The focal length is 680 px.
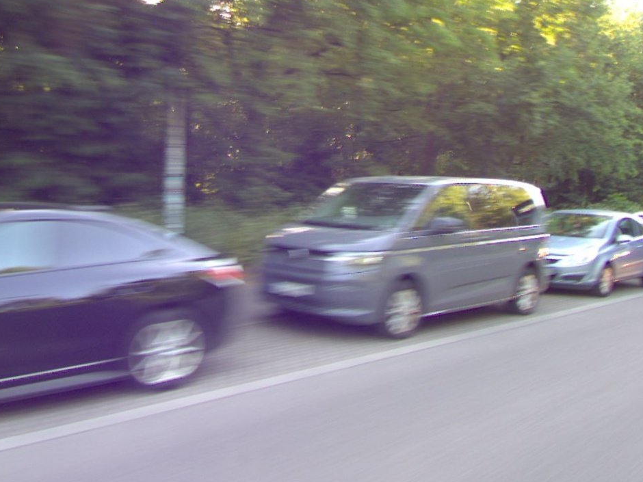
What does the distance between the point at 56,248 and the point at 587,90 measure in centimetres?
1949

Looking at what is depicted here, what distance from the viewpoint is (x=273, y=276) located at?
8.17 m

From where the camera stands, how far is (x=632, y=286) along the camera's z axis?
14.3 meters

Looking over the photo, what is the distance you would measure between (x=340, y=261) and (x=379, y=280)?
0.46 meters

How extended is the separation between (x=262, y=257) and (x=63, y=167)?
142 inches

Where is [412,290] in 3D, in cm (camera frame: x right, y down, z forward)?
(100, 54, 819)

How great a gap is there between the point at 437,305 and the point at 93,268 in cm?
486

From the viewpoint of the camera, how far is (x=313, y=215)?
9.08 meters

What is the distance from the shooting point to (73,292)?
460 cm

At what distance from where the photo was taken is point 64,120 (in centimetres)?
926

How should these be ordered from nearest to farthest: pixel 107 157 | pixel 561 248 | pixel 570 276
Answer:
pixel 107 157, pixel 570 276, pixel 561 248

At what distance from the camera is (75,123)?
9481 mm

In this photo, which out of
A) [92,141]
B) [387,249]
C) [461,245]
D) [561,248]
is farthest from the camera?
[561,248]

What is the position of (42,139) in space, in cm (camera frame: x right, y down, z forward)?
(-425, -148, 979)

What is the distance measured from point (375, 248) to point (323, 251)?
0.57 metres

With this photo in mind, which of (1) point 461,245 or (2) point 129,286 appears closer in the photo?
(2) point 129,286

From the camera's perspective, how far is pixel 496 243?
9543mm

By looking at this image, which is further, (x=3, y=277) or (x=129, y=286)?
(x=129, y=286)

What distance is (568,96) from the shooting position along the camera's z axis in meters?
20.4

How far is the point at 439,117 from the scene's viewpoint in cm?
1948

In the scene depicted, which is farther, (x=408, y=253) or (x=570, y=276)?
(x=570, y=276)

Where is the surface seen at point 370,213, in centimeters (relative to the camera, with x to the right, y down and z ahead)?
(59, -34, 884)

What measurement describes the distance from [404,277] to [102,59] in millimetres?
6243
